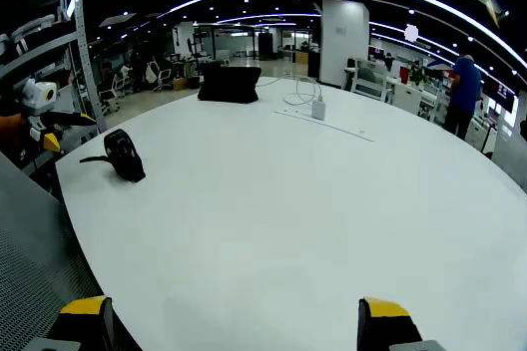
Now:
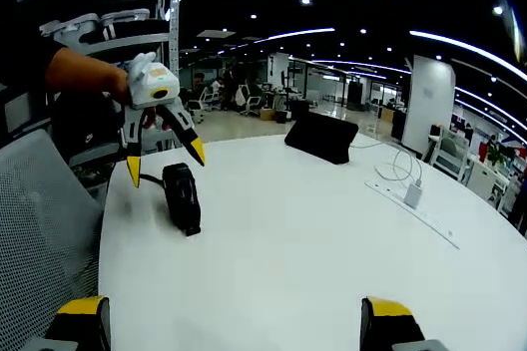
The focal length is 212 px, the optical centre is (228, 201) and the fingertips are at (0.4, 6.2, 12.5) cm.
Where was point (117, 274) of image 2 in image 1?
[90, 242]
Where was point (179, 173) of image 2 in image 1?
[117, 135]
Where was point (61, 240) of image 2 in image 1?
[37, 237]
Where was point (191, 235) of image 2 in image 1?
[139, 180]
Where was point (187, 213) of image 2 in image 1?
[131, 166]
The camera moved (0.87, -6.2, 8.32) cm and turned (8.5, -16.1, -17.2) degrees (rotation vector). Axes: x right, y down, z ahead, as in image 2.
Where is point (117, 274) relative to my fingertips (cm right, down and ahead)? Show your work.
In image 1: (90, 242)
Lens distortion: too large to triangulate
Depth ≈ 24.1 cm
Right of the camera ≈ -14.8 cm
Down from the camera ≈ 9.7 cm
From the fingertips = (right, down, depth) − fingertips = (-14.8, 9.7, 24.1) − (0.4, 6.2, 12.5) = (-15.2, 3.5, 11.6) cm
Between the fingers? no
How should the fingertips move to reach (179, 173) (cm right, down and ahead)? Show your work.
In image 1: (117, 135)
Lens distortion: too large to triangulate
Depth ≈ 30.5 cm
Right of the camera ≈ -7.3 cm
Down from the camera ≈ -4.3 cm
From the fingertips = (right, down, depth) − fingertips = (-7.3, -4.3, 30.5) − (0.4, 6.2, 12.5) = (-7.7, -10.5, 18.0) cm
Between the fingers? no
